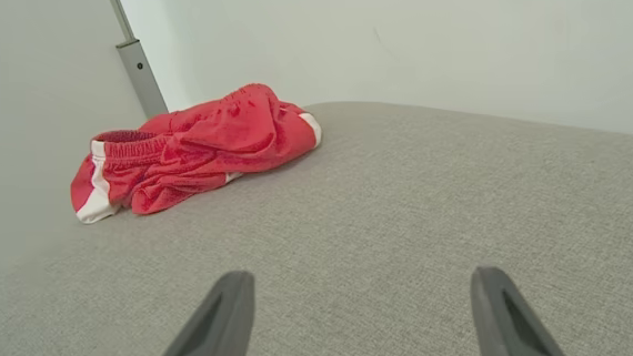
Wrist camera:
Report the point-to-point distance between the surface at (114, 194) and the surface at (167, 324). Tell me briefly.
About 19.7 cm.
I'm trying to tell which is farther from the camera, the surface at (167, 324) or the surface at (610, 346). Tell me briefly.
The surface at (167, 324) is the more distant one.
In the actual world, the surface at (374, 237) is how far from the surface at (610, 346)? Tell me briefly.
15.0 cm
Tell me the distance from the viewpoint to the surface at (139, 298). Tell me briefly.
Looks like 34.4 cm.
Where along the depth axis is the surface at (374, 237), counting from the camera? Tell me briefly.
I'd say 32.1 cm.
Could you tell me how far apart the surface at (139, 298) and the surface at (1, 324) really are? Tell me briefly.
Estimated: 11.4 cm.
